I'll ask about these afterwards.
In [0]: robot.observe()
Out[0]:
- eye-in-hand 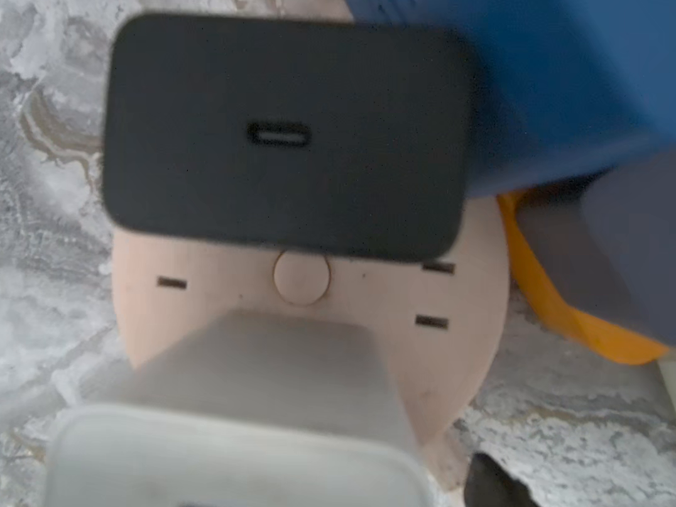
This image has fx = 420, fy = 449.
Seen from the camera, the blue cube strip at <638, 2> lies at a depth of 4 cm.
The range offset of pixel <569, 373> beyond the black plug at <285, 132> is 8 cm.
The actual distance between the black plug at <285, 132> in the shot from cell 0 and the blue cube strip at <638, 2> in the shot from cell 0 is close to 4 cm.
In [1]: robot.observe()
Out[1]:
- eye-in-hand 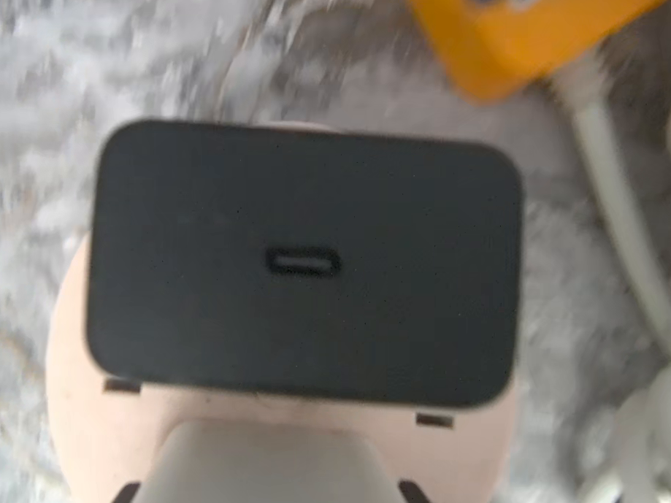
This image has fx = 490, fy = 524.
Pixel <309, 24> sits 14 cm from the camera.
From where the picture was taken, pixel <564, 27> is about 11 cm away.
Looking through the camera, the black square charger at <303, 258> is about 7 cm away.
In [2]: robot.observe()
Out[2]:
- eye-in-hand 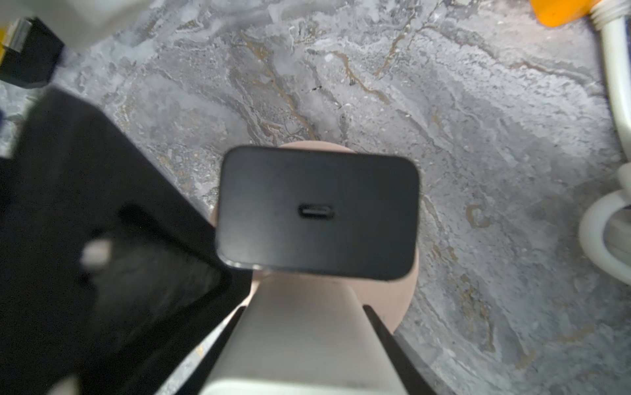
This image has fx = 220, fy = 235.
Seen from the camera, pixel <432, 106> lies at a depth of 13 cm.
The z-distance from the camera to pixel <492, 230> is 13 cm.
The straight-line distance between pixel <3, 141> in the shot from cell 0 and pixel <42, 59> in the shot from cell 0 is 3 cm.
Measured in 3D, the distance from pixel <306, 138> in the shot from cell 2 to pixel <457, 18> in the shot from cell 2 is 12 cm.
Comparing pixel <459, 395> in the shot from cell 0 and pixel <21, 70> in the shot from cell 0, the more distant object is pixel <21, 70> in the shot from cell 0.
